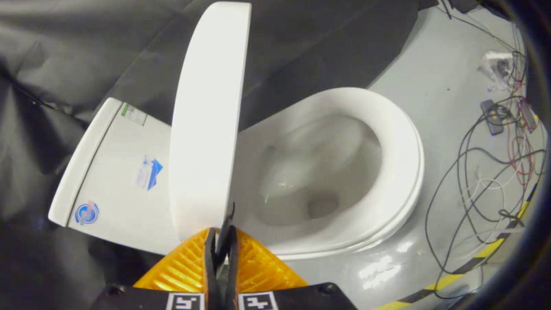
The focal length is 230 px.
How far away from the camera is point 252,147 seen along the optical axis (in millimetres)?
465

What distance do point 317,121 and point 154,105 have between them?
55.0cm

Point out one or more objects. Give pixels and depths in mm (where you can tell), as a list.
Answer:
- grey floor (440, 87)
- open bowl (316, 177): 509 mm
- seat (399, 163): 255 mm
- white tank (116, 177): 359 mm
- white toilet (330, 232): 279 mm

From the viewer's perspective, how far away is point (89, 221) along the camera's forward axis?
283mm

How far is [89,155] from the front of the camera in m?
0.324

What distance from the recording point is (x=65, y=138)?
47.8 cm

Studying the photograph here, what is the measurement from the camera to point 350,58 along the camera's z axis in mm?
706

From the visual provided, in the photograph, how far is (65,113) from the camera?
499 mm

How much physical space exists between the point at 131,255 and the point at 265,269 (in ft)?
1.897

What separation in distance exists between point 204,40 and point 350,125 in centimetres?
32.3

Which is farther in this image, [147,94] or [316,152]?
[147,94]

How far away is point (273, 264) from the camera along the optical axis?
0.333 ft

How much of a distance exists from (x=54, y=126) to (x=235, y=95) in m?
0.764

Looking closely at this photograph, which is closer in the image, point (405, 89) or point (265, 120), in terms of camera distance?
point (265, 120)

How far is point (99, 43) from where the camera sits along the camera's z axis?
1.432ft

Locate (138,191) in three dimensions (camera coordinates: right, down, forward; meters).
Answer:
(-0.268, 0.089, 0.386)

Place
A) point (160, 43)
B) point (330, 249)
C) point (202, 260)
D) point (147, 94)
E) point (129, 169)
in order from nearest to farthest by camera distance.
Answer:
point (202, 260) → point (330, 249) → point (129, 169) → point (160, 43) → point (147, 94)

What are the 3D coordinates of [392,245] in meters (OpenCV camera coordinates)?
(0.306, 0.256, 0.469)
